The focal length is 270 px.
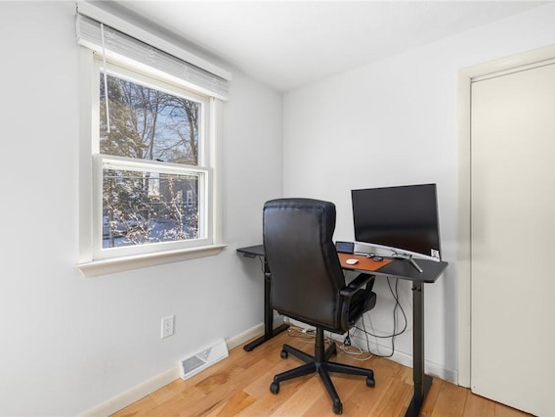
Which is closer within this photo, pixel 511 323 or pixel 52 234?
pixel 52 234

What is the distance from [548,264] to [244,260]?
2.04m

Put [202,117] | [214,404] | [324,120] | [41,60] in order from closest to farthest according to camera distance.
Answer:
[41,60], [214,404], [202,117], [324,120]

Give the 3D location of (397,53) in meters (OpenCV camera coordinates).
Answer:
(0.92, -1.20, 2.15)

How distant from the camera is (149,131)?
71.4 inches

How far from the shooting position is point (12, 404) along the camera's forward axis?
4.05ft

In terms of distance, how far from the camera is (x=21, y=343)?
1261mm

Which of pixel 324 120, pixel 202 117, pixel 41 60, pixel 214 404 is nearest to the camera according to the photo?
pixel 41 60

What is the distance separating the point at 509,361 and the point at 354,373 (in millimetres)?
934

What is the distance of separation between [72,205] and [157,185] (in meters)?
0.53

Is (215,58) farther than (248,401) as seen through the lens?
Yes

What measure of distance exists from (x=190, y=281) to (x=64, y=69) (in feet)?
4.86

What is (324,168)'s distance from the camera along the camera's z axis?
2.59 meters

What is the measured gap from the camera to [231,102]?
231cm

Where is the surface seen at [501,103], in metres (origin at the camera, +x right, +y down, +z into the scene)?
(1.39, -0.65, 1.75)

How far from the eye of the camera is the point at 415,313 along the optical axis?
1.67 meters

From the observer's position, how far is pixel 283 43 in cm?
198

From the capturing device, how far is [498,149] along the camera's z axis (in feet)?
5.77

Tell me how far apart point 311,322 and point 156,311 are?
1024 mm

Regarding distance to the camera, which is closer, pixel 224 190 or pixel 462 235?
pixel 462 235

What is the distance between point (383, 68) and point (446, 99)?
57 centimetres

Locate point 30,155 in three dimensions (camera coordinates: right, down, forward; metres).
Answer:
(-1.21, -0.26, 1.29)

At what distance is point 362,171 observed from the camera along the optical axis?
2360 millimetres
